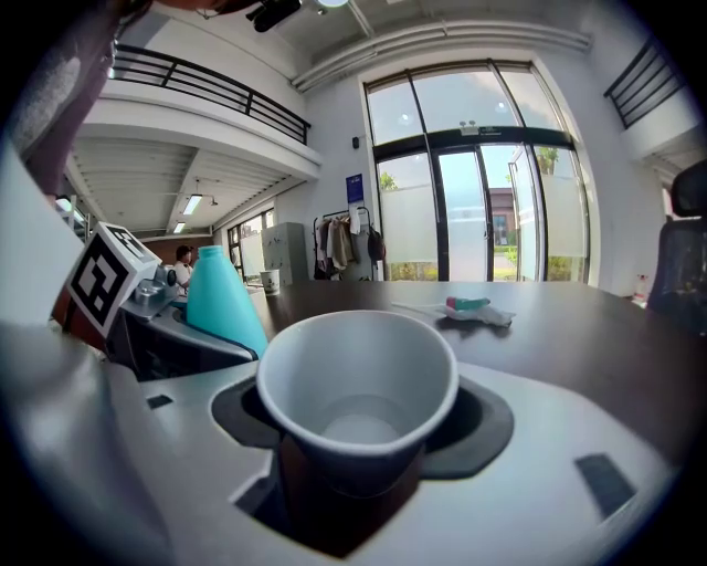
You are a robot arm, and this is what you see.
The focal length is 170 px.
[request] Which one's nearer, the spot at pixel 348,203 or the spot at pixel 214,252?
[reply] the spot at pixel 214,252
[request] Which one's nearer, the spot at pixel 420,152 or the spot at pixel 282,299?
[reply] the spot at pixel 282,299
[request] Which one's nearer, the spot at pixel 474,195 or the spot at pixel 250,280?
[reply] the spot at pixel 474,195
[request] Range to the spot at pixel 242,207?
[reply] roughly 4.13 metres
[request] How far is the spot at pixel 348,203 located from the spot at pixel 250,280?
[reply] roughly 4.53 metres
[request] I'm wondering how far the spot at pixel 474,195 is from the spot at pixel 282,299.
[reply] roughly 2.76 metres
